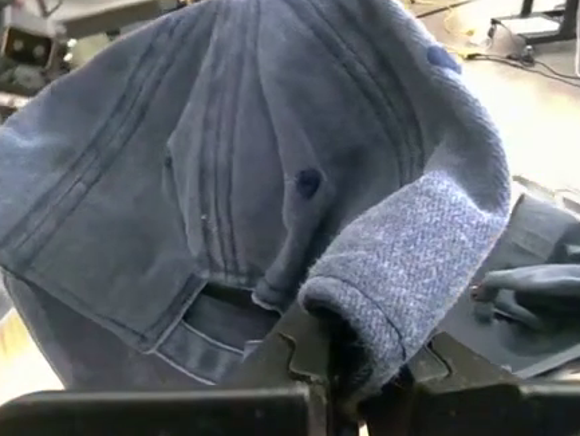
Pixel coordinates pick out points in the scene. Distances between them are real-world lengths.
<question>What distance is there between point (304,232) and point (308,40)?</question>
<answer>approximately 6.2 centimetres</answer>
<question>Guess how far point (473,10) is from the lens.</question>
<answer>approximately 382.2 centimetres</answer>
<question>Hey, which is nearer the camera, point (572,46) or point (308,40)?</question>
<answer>point (308,40)</answer>
<question>What's the depth of point (169,226) in this frame?</question>
<answer>approximately 17.4 centimetres</answer>
<question>From the camera, how far is point (327,357)?</question>
<answer>approximately 6.5 centimetres</answer>
